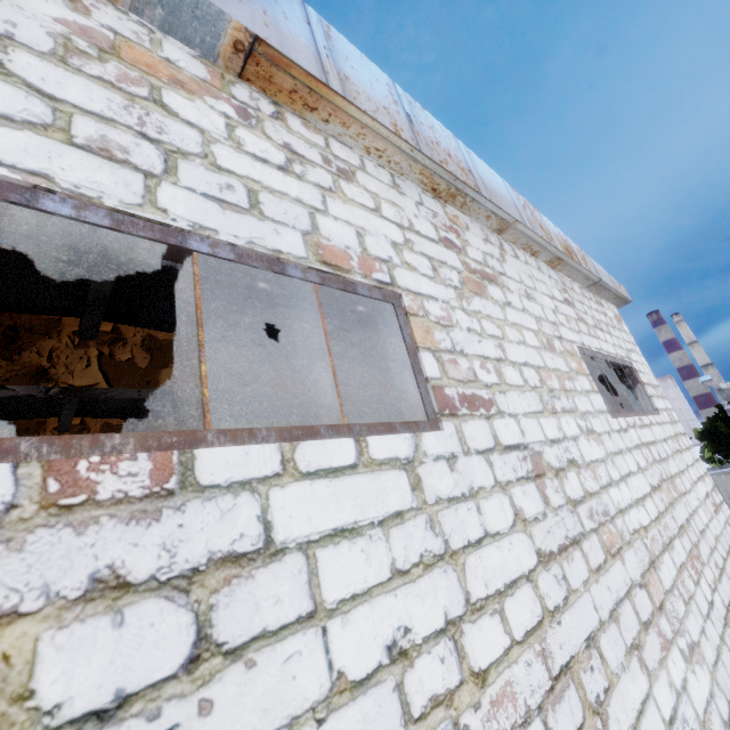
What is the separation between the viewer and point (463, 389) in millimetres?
2691

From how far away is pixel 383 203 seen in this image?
3.16 meters

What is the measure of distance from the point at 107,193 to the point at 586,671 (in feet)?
11.9

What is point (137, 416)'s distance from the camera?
9.06m

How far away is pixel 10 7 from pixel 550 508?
164 inches

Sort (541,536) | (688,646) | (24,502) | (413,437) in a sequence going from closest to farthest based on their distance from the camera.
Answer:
(24,502) → (413,437) → (541,536) → (688,646)

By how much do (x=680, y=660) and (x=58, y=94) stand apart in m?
5.57

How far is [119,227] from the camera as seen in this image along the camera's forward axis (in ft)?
5.08

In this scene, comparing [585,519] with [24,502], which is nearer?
[24,502]

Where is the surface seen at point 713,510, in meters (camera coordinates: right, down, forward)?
(5.72, 2.39, 6.00)

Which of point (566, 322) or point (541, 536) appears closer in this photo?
point (541, 536)

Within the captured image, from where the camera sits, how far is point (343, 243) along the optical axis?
2.51m

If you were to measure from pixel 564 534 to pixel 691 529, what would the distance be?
360 centimetres

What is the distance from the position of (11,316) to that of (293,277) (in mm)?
5250

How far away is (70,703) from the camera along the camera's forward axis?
903 mm

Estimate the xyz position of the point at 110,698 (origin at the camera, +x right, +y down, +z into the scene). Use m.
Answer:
(-0.66, 0.87, 0.95)

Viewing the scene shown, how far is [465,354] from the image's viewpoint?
2.94m

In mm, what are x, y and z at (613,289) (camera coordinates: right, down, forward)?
(5087, -1555, 7484)

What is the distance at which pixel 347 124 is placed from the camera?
305 centimetres

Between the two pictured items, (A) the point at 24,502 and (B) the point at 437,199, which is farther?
(B) the point at 437,199

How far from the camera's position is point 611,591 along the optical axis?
2.80m

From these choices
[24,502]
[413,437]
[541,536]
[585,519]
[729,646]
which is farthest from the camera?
[729,646]

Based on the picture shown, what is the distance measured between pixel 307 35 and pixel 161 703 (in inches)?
158
